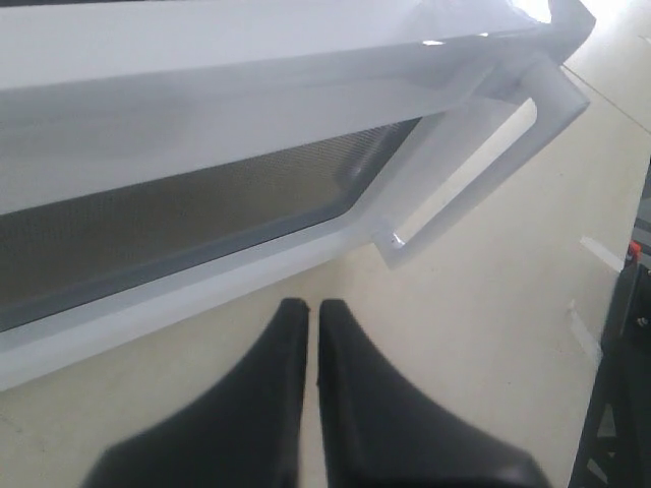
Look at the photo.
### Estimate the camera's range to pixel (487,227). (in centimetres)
52.6 centimetres

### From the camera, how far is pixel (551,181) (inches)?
23.8 inches

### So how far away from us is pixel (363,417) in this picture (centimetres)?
6.6 centimetres

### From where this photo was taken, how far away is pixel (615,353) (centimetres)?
48.0 centimetres

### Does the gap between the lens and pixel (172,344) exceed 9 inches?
Yes

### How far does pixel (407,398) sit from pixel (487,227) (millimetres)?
482 millimetres

